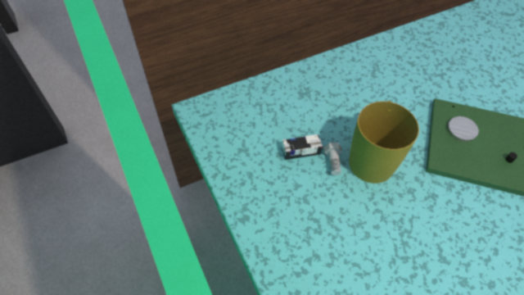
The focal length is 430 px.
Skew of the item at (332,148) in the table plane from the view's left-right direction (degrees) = 88
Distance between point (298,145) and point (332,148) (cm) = 5
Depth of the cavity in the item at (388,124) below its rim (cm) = 10
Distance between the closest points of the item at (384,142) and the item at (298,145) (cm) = 4
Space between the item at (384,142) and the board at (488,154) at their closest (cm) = 5
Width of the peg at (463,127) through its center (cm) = 5
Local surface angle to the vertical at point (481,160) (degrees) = 90
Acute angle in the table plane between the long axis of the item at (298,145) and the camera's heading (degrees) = 78
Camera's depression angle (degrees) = 56
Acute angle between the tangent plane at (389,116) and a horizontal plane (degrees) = 88
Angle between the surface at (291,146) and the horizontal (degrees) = 1
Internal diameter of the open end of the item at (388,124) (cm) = 8
